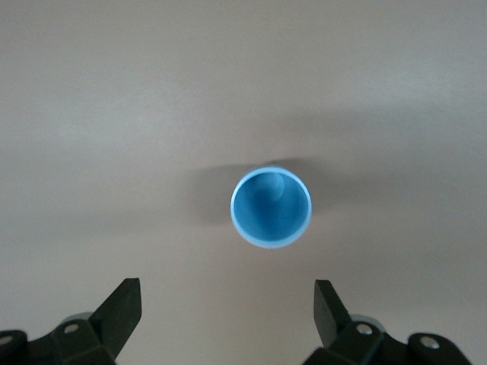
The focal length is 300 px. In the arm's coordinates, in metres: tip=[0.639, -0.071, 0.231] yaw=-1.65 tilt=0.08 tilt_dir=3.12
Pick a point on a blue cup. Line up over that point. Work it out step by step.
Blue cup: pixel (271, 199)
Going straight down, the gripper lands at: (237, 204)
Gap right in the image ≈ 0.045 m
Gap up in the image ≈ 0.007 m
Image right, in the arm's axes = (cos(yaw), sin(yaw)) = (cos(-1.65), sin(-1.65)) = (-0.079, -0.997)
Image up, in the arm's axes = (-sin(yaw), cos(yaw)) = (0.997, -0.079)
Move = gap right × image right + gap up × image up = 0.045 × (-0.079, -0.997) + 0.007 × (0.997, -0.079) = (0.003, -0.045) m
Target = tip + move = (0.639, -0.071) + (0.003, -0.045) = (0.642, -0.116) m
Distance to move = √(0.003² + (-0.045)²) = 0.045 m
Lined up before the move (within 0.02 m)? 0.045 ≥ 0.02, so no
